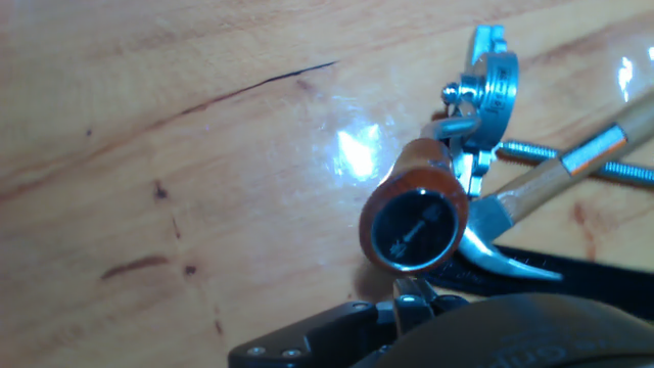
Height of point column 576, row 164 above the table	4.1 cm
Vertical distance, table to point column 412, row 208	22.4 cm
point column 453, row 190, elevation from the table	22.1 cm
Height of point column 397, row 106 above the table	0.0 cm
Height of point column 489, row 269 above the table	3.4 cm
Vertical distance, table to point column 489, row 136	6.5 cm
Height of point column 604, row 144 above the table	4.4 cm
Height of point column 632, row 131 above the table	4.3 cm
